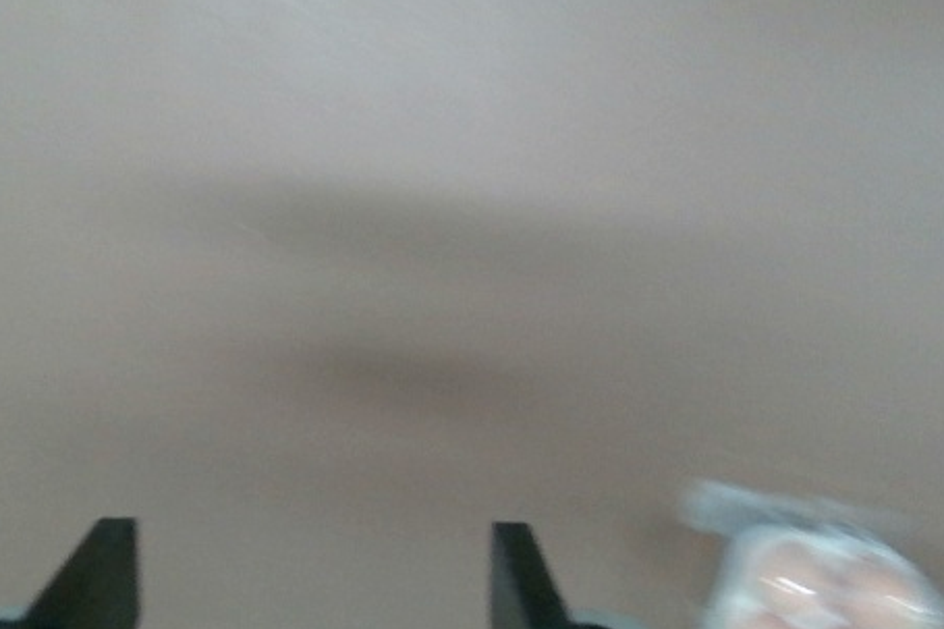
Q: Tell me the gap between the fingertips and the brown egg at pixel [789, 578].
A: About 0.40 metres straight-line.
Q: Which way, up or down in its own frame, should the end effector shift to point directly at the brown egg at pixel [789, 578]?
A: Go down.
